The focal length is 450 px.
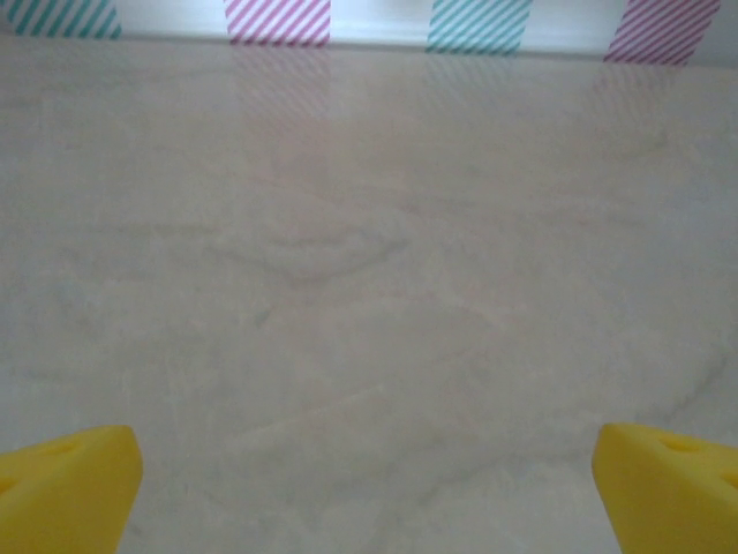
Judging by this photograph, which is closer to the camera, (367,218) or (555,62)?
(367,218)

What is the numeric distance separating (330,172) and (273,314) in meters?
0.11

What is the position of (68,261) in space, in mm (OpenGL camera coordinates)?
(-138, 8, -211)

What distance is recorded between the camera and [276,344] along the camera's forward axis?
0.19m

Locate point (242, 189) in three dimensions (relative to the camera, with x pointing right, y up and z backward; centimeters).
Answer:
(-6.7, 5.0, -25.5)

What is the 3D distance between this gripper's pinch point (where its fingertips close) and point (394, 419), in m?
0.08

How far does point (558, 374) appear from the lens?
19.0 cm

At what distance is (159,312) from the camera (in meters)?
0.20

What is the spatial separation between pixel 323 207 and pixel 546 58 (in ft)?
1.03

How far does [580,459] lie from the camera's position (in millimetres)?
167

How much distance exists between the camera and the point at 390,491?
0.507 feet

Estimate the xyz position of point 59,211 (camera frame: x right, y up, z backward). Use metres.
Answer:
(-0.157, 0.035, -0.233)

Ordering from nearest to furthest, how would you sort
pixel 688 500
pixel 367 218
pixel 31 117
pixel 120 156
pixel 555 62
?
pixel 688 500, pixel 367 218, pixel 120 156, pixel 31 117, pixel 555 62

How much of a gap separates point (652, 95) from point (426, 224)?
0.27 metres

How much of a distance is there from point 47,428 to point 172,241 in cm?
9.9

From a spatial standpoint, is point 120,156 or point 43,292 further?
point 120,156

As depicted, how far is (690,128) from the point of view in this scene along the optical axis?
13.44 inches

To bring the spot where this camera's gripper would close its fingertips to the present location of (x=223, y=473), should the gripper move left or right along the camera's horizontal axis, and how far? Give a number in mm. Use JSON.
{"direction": "left", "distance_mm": 49}

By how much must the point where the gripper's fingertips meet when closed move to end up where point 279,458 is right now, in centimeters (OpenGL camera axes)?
(-3.0, -2.8, -6.6)

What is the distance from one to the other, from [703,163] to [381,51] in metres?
0.27

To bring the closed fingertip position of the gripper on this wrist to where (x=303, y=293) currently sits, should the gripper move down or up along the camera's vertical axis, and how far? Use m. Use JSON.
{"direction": "up", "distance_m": 0.028}

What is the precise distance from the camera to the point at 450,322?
0.20 metres

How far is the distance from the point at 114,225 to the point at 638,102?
0.39 m

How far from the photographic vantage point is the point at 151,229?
229mm

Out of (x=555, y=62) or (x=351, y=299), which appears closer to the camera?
(x=351, y=299)

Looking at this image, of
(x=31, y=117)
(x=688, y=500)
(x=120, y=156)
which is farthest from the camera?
(x=31, y=117)

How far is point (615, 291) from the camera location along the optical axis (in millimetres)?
224
